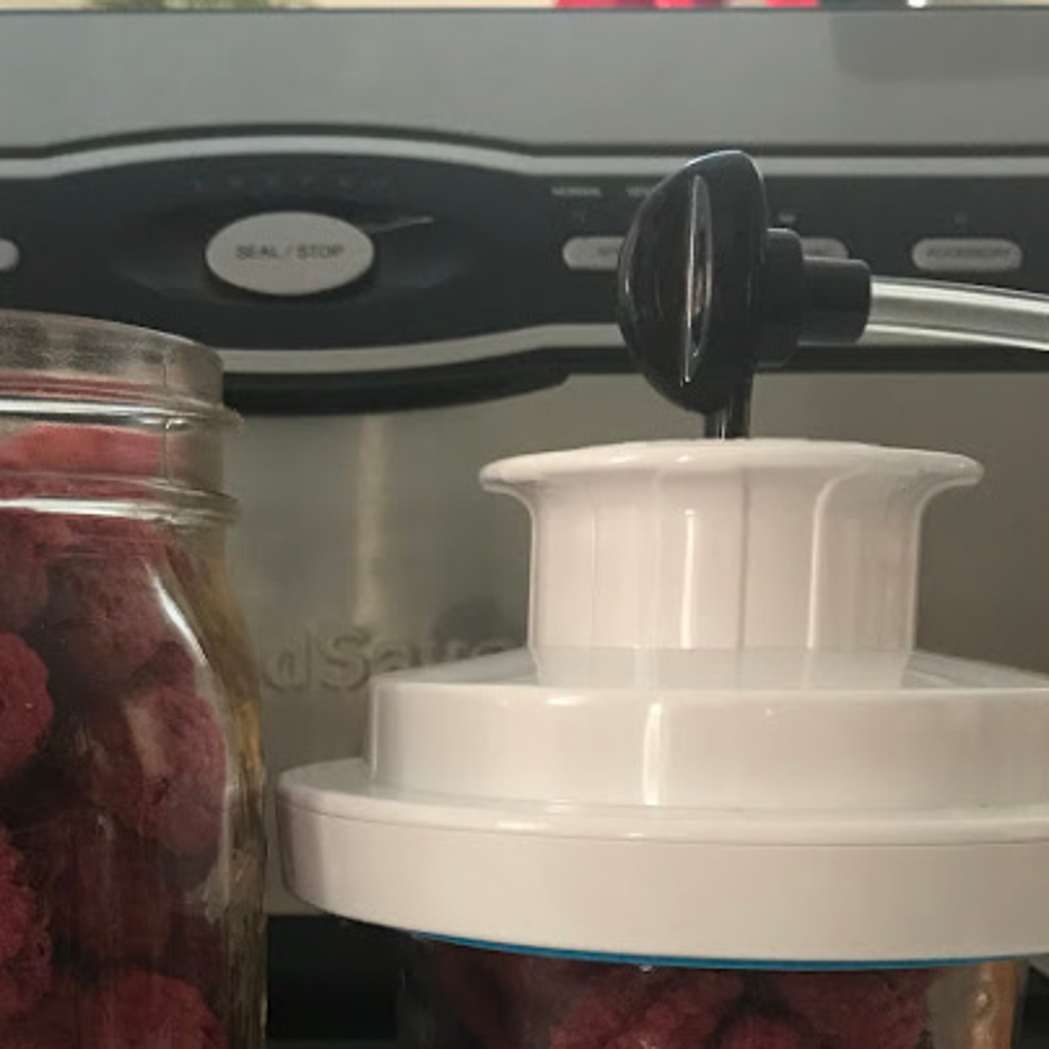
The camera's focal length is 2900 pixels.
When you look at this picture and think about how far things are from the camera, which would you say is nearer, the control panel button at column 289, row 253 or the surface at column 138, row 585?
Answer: surface at column 138, row 585
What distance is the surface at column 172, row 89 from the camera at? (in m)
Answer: 0.434
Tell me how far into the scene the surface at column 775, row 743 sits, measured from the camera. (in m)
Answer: 0.307
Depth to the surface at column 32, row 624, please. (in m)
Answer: 0.323
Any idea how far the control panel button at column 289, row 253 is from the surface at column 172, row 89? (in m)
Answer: 0.030
